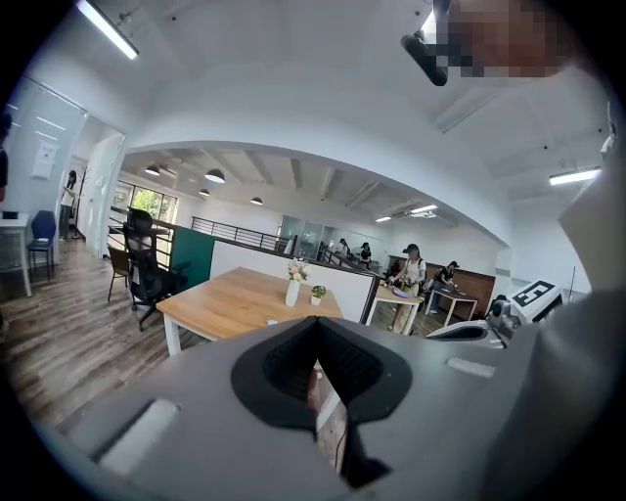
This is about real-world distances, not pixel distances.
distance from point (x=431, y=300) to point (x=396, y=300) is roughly 2.51 metres
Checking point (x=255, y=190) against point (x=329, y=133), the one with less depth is point (x=329, y=133).
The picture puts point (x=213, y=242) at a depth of 1.40 metres.
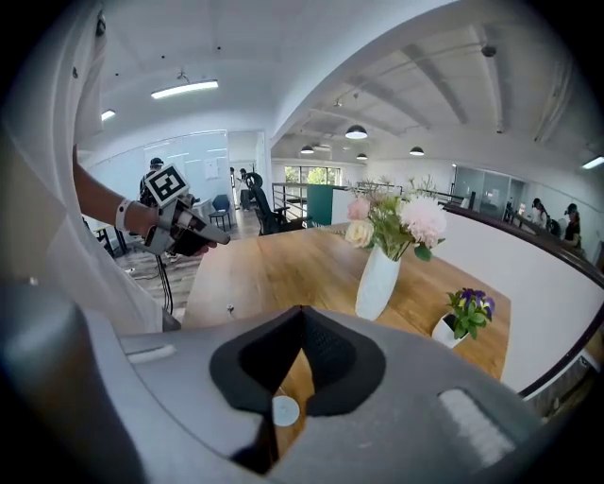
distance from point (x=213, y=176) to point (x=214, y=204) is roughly 0.71 metres
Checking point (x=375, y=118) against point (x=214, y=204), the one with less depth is point (x=214, y=204).
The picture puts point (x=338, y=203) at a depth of 1.20 metres.
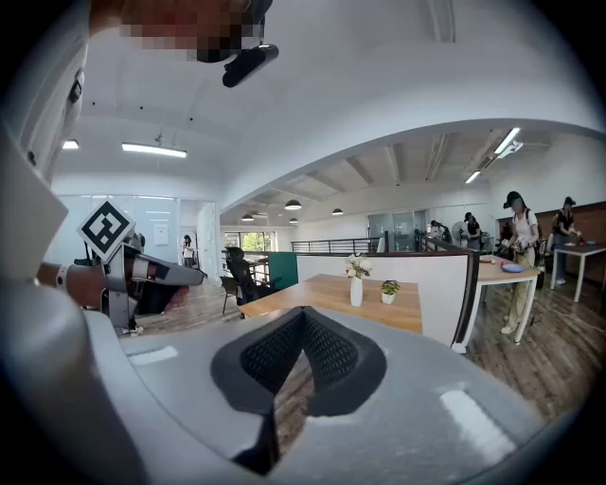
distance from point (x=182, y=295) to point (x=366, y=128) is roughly 1.83 metres
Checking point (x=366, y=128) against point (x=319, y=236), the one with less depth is point (x=366, y=128).
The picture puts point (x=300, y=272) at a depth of 1.80 metres.
